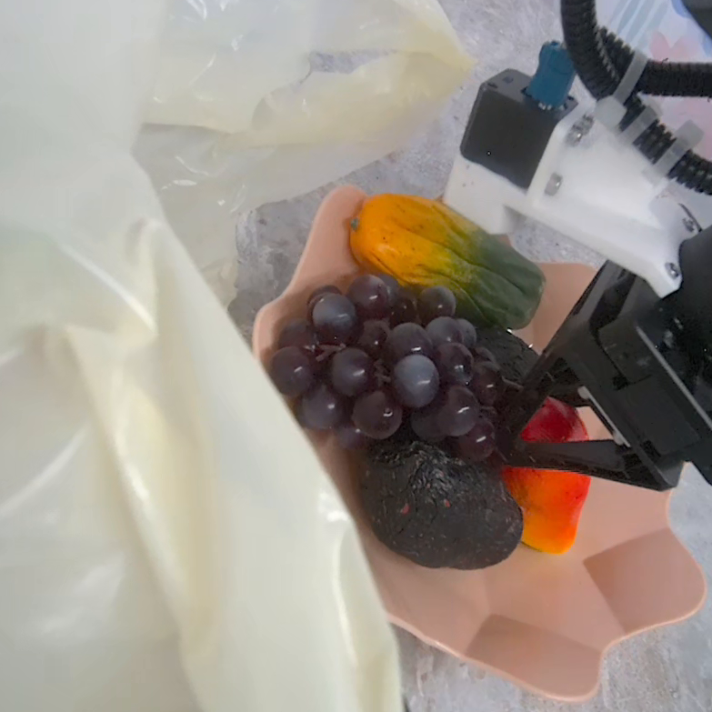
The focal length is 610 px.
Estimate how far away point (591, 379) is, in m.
0.22
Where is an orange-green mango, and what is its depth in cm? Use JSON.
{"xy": [440, 262], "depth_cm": 31.0}
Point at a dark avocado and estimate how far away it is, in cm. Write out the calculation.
Pixel: (436, 504)
Edges: (354, 472), (522, 539)
Apparent size = sqrt((522 - 354)^2 + (539 - 472)^2) = 181 px
Physical size: about 7.8 cm
Depth = focal length * physical size / apparent size = 610 * 7.8 / 181 = 26.3 cm
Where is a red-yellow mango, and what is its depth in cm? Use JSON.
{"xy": [550, 488], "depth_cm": 29.2}
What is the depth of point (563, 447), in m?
0.26
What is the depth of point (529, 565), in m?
0.31
